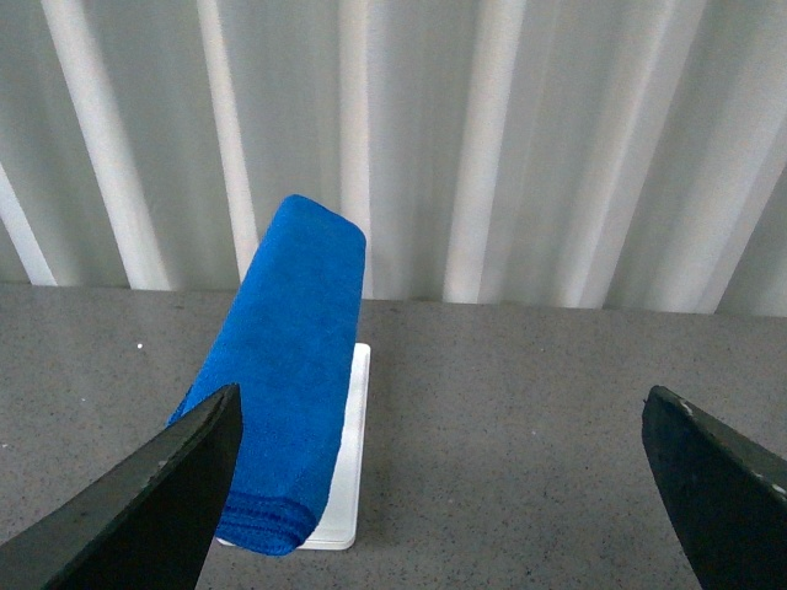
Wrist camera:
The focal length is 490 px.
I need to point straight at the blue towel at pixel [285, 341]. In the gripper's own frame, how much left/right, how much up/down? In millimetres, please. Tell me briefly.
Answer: Move 79mm to the left and 114mm down.
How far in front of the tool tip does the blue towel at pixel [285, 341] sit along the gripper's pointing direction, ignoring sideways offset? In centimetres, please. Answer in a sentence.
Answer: Depth-wise, along the approach, the blue towel at pixel [285, 341] lies in front of the fingers by 18.9cm.
